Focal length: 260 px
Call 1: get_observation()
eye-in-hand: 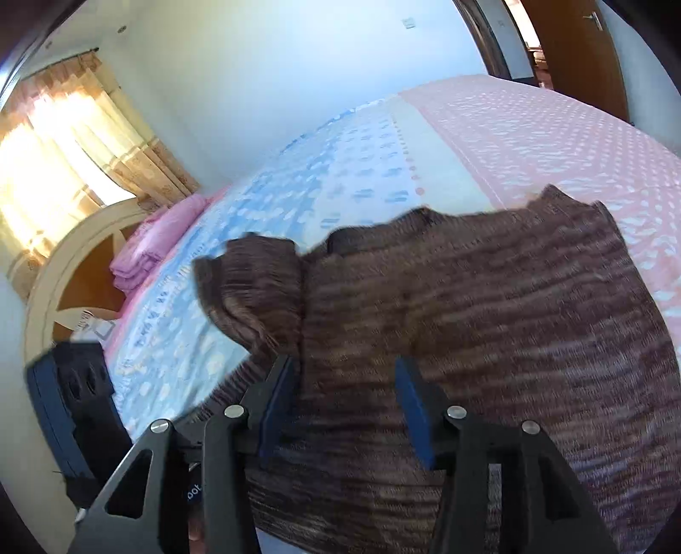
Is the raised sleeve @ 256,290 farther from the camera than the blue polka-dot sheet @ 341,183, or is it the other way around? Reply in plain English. Seen from the camera, of the raised sleeve @ 256,290 and the blue polka-dot sheet @ 341,183 the further one is the blue polka-dot sheet.
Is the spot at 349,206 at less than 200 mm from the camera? no
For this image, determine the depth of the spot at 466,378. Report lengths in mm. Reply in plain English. The distance from the camera to the spot at 466,378 is 129 mm.
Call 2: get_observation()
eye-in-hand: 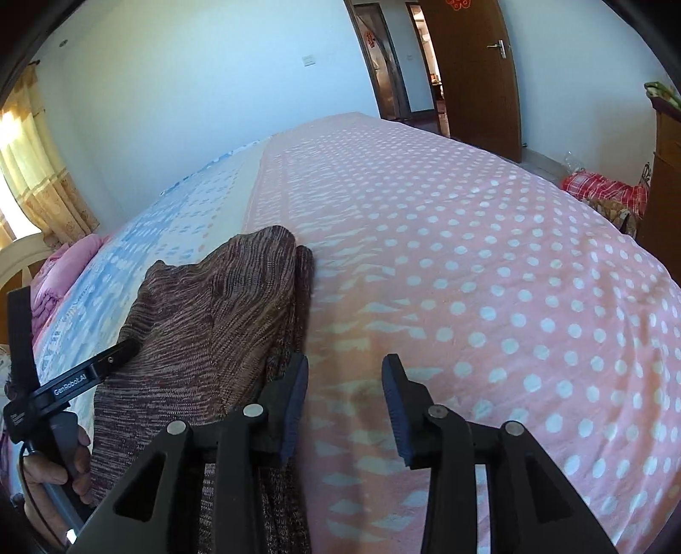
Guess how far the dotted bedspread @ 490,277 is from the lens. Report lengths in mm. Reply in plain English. The estimated depth of the dotted bedspread @ 490,277 from the camera is 158 mm.
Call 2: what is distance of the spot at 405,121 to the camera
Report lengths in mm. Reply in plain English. The range from the camera to the spot at 405,121 is 3156 mm.
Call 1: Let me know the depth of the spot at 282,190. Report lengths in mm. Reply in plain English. The range from the camera to the spot at 282,190 is 562 mm.
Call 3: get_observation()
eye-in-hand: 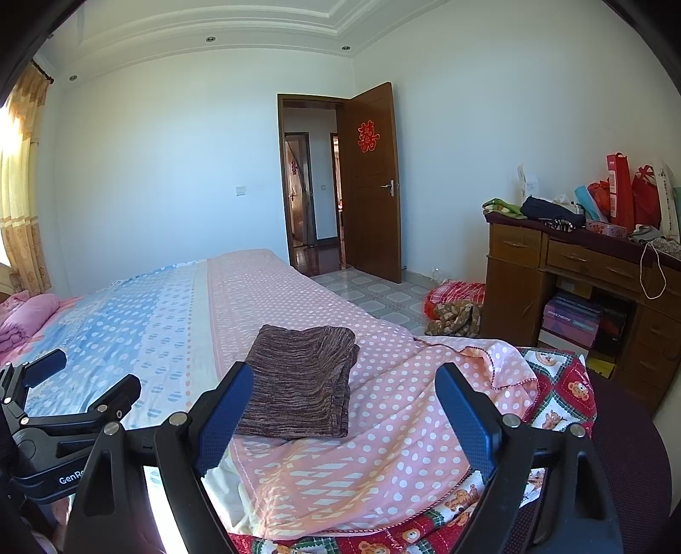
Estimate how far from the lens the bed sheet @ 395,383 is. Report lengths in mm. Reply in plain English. The bed sheet @ 395,383 has a depth from the camera of 411 mm.
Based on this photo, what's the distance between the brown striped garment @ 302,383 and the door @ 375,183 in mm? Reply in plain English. Taking depth into account, the brown striped garment @ 302,383 and the door @ 375,183 are 2507 mm apart.
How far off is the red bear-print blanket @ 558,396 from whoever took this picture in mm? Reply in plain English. The red bear-print blanket @ 558,396 appears at a camera distance of 289 mm.
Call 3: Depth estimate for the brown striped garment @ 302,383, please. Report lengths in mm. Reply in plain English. The image puts the brown striped garment @ 302,383 at a depth of 406 mm.
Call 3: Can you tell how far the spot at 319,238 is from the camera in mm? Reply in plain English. The range from the camera to the spot at 319,238 is 4609 mm.
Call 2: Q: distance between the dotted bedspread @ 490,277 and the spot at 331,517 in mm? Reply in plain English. Measured point to point, the dotted bedspread @ 490,277 and the spot at 331,517 are 170 mm apart.
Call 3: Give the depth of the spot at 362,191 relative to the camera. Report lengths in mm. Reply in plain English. The distance between the camera and the spot at 362,191 comes out to 2732 mm.
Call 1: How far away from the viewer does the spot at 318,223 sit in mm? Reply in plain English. The spot at 318,223 appears at a camera distance of 343 mm.
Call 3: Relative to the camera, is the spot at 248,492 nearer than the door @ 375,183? yes
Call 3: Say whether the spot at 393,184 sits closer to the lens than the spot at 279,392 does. no
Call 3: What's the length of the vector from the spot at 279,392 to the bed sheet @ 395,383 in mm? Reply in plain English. In the real scene, the spot at 279,392 and the bed sheet @ 395,383 are separated by 190 mm, point to point.
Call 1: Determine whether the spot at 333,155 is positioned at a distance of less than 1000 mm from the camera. yes
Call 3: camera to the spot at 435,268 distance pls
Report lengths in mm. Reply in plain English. The camera is separated from the spot at 435,268 by 2272 mm.
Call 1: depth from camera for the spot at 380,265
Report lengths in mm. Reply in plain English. The distance between the lens and the spot at 380,265 is 219 mm.
